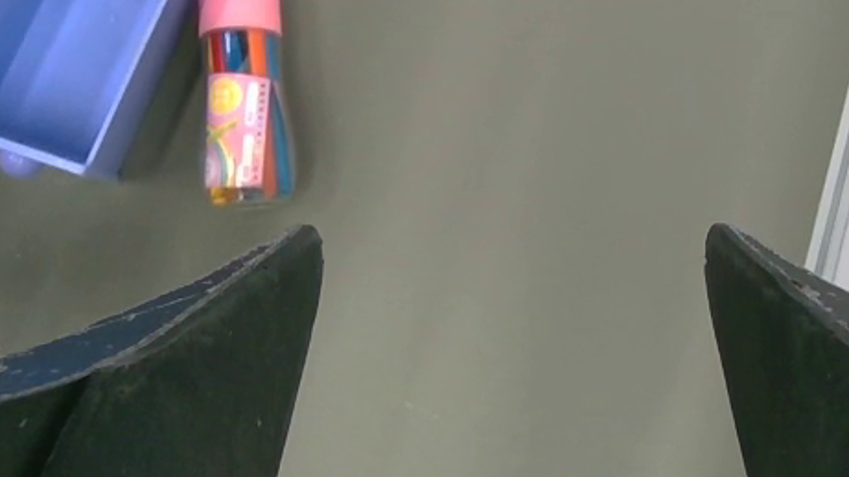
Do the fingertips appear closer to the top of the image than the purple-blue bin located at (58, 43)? No.
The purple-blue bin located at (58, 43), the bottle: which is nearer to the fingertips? The bottle.
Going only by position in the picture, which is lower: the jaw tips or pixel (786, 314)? Pixel (786, 314).
